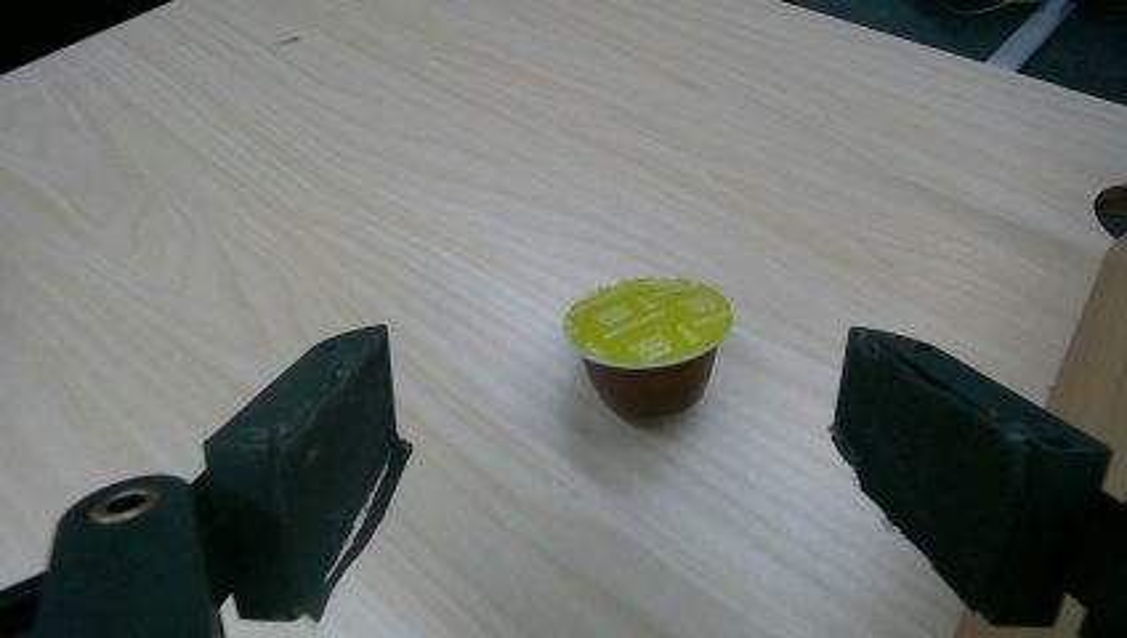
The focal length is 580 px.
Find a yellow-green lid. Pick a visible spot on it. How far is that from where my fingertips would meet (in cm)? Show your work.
Where the fingertips would meet: at (608, 352), depth ≈ 11.2 cm
Yellow-green lid: at (647, 322), depth ≈ 18.0 cm
Forward = object depth − fingertip depth = 18.0 − 11.2 = 6.8 cm
Right of the fingertips ≈ 1.8 cm
Down from the fingertips ≈ -0.5 cm
Straight-line distance = √(forward² + right² + down²) = √(6.8² + 1.8² + (-0.5)²) = 7.1 cm
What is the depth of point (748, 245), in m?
0.246
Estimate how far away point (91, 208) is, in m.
0.276
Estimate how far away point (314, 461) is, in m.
0.071
